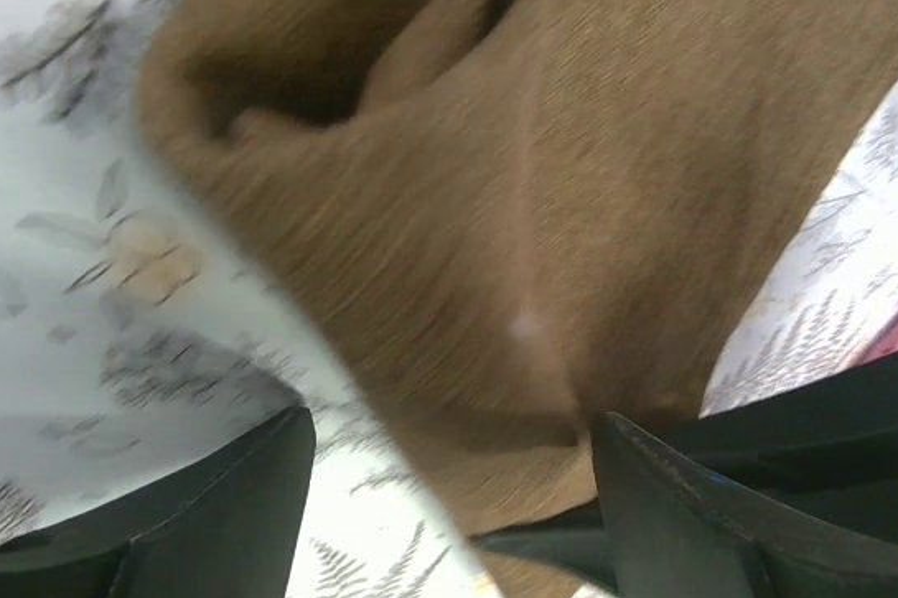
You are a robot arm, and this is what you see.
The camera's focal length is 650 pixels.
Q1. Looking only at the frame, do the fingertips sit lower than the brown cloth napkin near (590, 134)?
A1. yep

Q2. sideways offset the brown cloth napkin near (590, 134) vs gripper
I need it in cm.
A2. 3.2 cm right

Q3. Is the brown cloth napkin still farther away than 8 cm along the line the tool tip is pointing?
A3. nope

